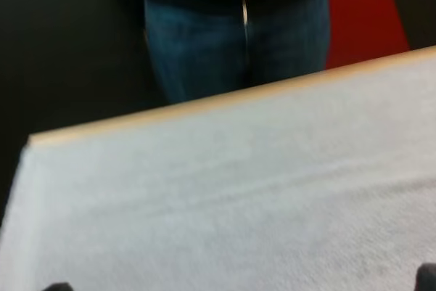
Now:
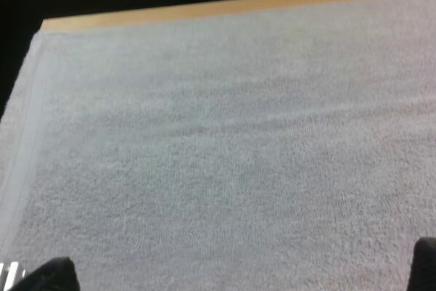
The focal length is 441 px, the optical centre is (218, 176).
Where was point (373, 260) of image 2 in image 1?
[309, 273]
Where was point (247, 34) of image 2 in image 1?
[201, 108]
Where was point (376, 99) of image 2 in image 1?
[305, 149]
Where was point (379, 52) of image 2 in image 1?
[305, 111]
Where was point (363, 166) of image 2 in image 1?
[298, 203]
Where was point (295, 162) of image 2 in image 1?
[247, 207]
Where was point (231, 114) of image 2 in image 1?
[194, 175]
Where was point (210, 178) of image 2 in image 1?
[182, 229]
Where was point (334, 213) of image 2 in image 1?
[278, 242]
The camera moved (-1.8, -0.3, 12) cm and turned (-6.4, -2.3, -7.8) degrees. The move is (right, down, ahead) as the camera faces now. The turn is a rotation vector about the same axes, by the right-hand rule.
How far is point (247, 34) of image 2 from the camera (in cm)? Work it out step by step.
Same point in image 1: (201, 108)
Lens distortion: small
With the camera's turn undone = (201, 108) rotated by (6.4, 2.3, 7.8) degrees = (231, 56)
Disparity in y = 56 − 34 = 22 px
Pixels from centre = 56 − 176 = -120 px
Depth = (focal length × move down − pixels from centre × move ahead) ÷ disparity = (441 × (-0.3) − (-120) × 12) ÷ 22 = (-132.3 − (-1440)) ÷ 22 = 1307.7 ÷ 22 = 59.4 cm
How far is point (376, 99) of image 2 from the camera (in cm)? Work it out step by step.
Same point in image 1: (305, 149)
Lens distortion: small
With the camera's turn undone = (305, 149) rotated by (6.4, 2.3, 7.8) degrees = (331, 112)
Disparity in x = 331 − 376 = -45 px
Pixels from centre = 331 − 218 = 113 px
Depth = (focal length × move right − pixels from centre × move ahead) ÷ disparity = (441 × (-1.8) − 113 × 12) ÷ (-45) = (-793.8 − 1356) ÷ (-45) = -2149.8 ÷ (-45) = 47.8 cm
